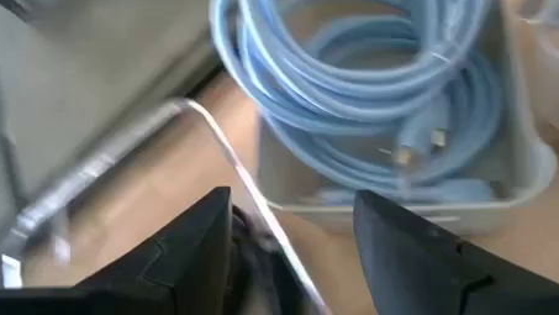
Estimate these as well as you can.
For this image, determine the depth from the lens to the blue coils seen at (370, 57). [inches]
10.9 in.

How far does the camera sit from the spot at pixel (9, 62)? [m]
2.278 m.

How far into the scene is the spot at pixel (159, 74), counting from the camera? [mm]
1755 mm.

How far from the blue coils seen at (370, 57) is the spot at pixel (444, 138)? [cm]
7.8 cm.

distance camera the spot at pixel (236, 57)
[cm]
21.3 cm.

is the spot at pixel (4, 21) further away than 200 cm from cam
Yes.

